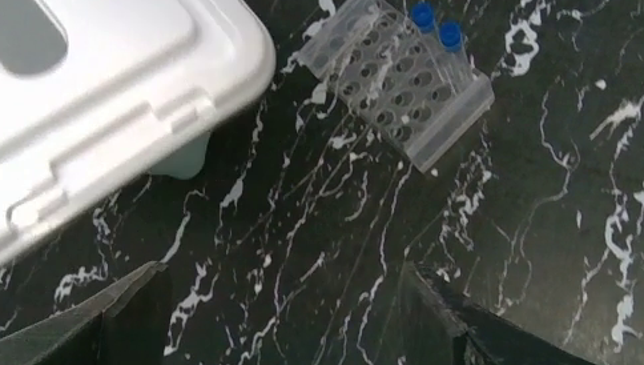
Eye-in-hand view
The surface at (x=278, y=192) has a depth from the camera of 47.1 centimetres.
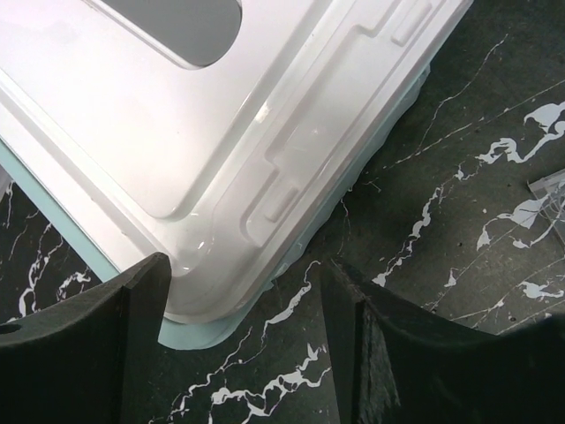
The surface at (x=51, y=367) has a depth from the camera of 6.2 centimetres.
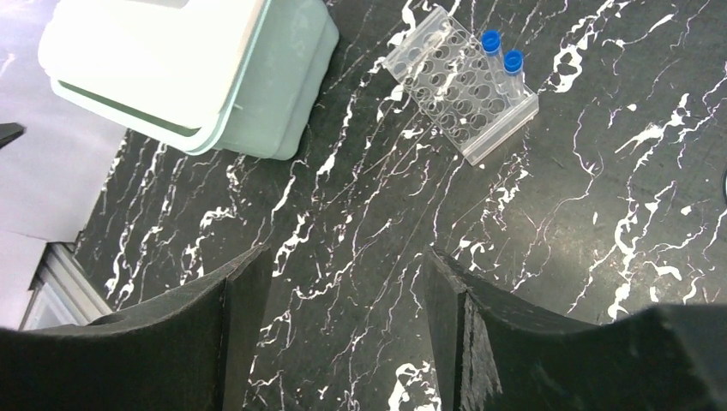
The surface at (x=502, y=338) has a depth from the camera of 6.5 centimetres.
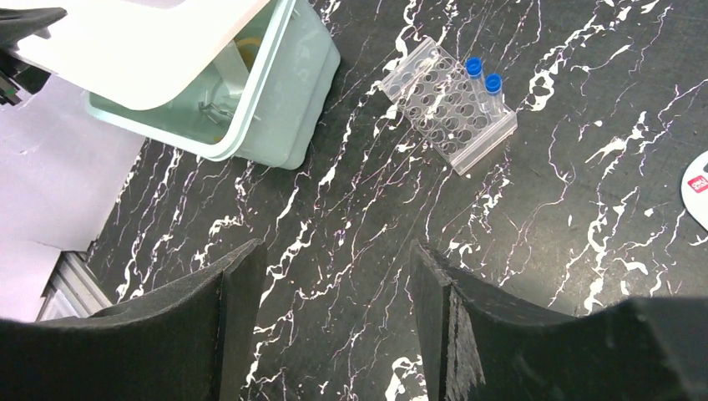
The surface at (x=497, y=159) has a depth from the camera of 37.0 centimetres.
